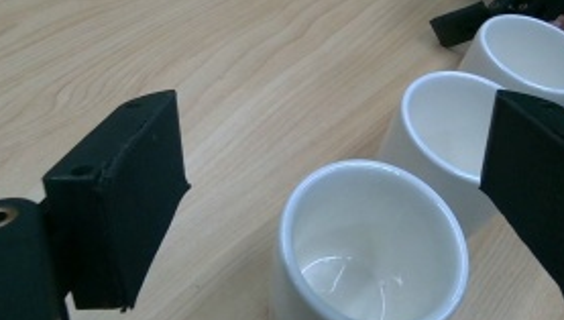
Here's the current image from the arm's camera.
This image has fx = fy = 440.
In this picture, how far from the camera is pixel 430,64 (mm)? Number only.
310
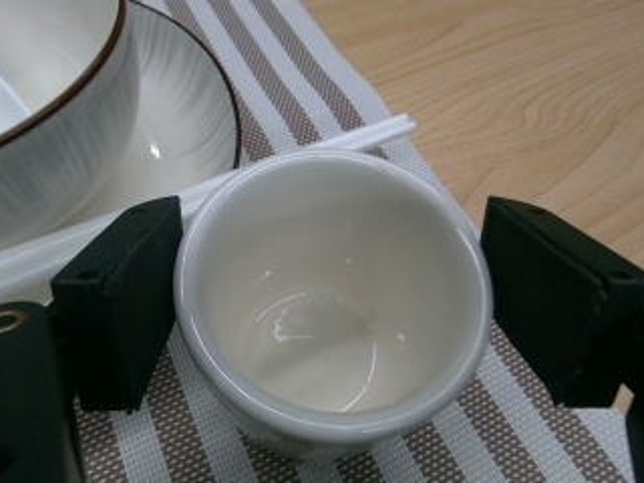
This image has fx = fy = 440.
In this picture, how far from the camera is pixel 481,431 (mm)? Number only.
141
